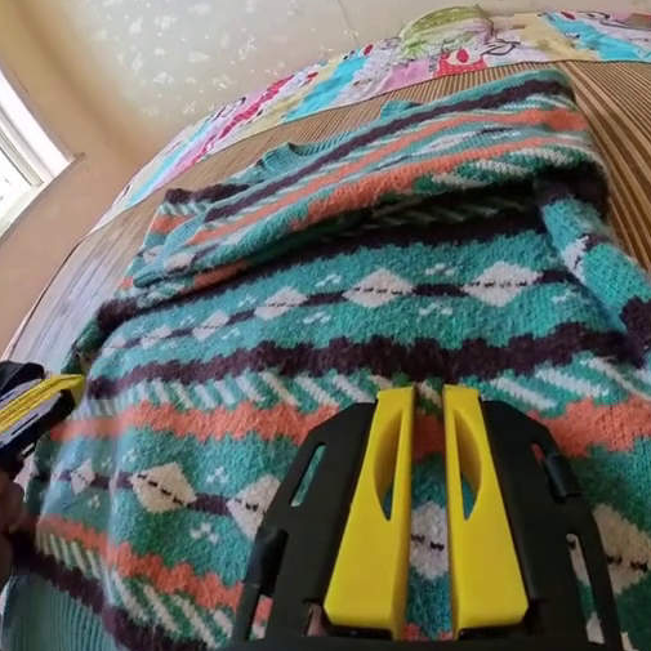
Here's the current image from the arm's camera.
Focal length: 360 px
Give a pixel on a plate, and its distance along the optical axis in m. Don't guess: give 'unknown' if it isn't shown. unknown
Say the depth of the surface at (315,324). In m, please. The depth is 0.186 metres.
Give a pixel on the sweater, and its distance along the optical axis in m. Don't guess: give 'unknown' if it isn't shown. (408,286), 0.171 metres
The surface at (603,353) closer than 0.05 metres to the lens? No.
